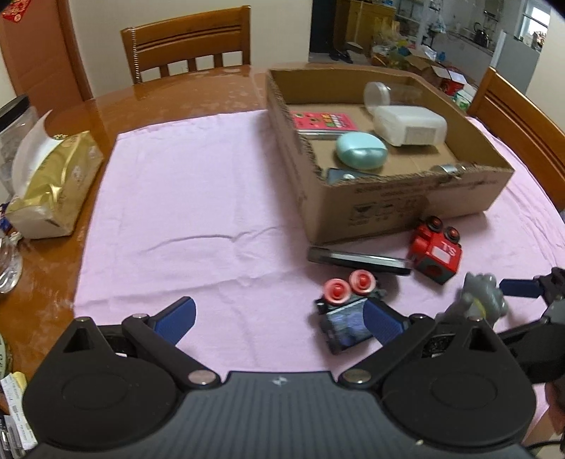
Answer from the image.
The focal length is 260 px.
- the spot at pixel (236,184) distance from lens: 11 inches
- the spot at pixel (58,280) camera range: 8 inches
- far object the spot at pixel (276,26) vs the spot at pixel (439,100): the spot at pixel (276,26)
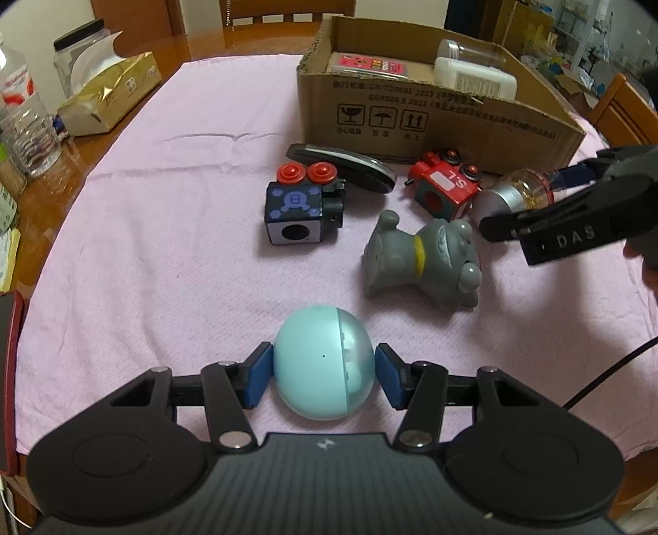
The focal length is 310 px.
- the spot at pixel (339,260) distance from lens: 8 inches
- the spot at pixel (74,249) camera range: 8 inches
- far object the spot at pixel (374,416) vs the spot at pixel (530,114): the spot at pixel (530,114)
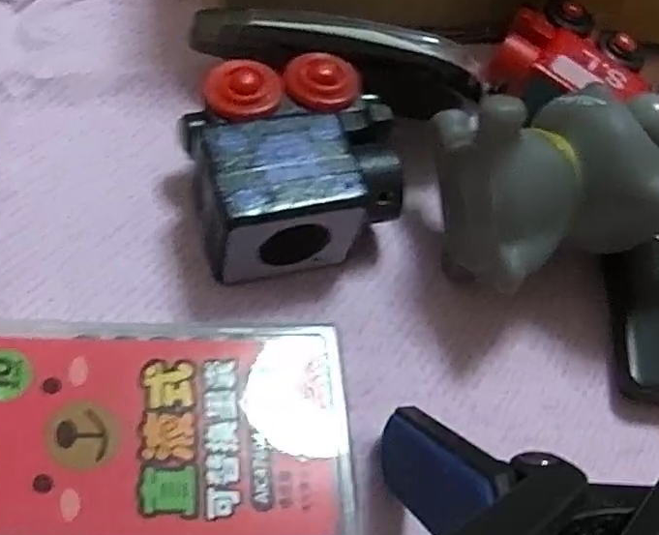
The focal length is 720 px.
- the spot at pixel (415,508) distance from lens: 5 inches
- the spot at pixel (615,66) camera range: 8 inches
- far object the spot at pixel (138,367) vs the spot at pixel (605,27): the spot at pixel (605,27)
